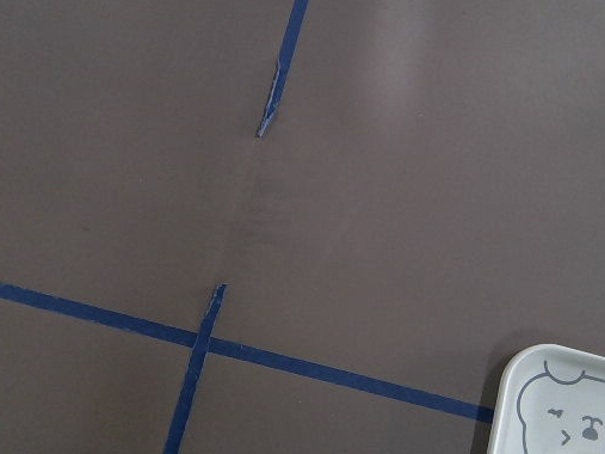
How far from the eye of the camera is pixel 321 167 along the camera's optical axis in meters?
0.40

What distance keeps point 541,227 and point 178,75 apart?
0.929 ft

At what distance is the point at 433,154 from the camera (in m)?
0.40

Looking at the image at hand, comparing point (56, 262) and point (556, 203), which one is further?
point (556, 203)

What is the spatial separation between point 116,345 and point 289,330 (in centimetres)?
11.3

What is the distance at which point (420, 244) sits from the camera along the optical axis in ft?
1.28

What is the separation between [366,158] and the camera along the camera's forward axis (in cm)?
39.8

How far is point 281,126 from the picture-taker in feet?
1.30

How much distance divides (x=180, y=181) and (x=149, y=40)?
10.4 cm

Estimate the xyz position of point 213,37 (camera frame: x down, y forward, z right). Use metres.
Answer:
(-0.136, 0.403, -0.064)

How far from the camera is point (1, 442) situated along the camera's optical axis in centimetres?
35.4

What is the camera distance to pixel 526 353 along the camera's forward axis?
373mm

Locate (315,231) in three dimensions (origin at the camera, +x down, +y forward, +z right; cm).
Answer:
(0.3, 38.7, 0.9)

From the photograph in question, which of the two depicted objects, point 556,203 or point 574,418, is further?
point 556,203

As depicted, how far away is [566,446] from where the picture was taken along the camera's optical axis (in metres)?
0.37

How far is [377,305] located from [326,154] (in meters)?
0.11

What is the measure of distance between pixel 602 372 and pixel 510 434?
0.08 meters

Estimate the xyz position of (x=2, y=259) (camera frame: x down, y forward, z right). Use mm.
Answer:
(21, 371, -195)

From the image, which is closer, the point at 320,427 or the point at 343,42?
the point at 320,427

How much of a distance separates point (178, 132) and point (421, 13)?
202mm

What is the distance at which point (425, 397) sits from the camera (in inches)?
14.76
